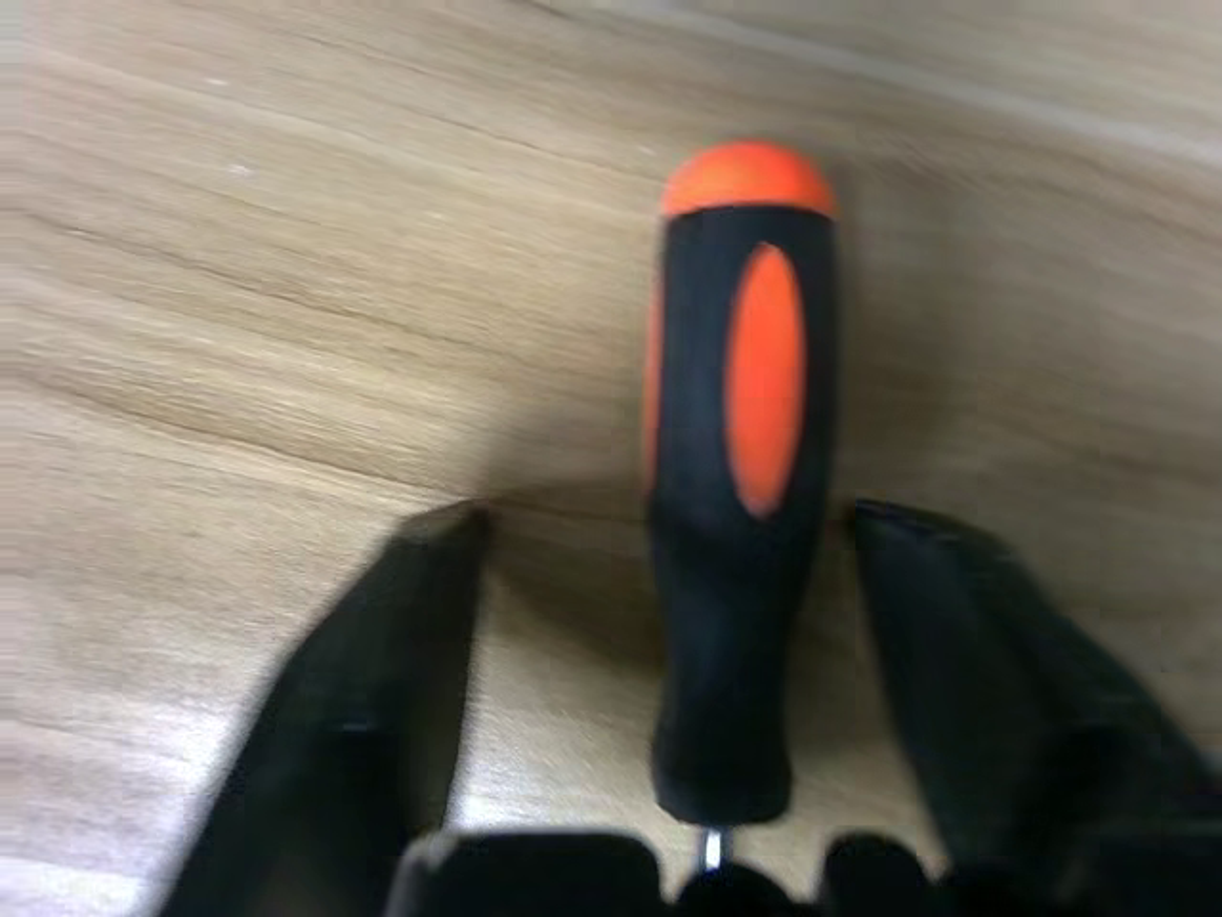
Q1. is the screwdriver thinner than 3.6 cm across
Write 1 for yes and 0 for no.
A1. 1

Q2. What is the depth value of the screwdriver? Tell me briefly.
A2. Roughly 8.9 cm from the viewpoint.

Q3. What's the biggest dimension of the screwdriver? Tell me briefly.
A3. Somewhere around 8.5 cm.

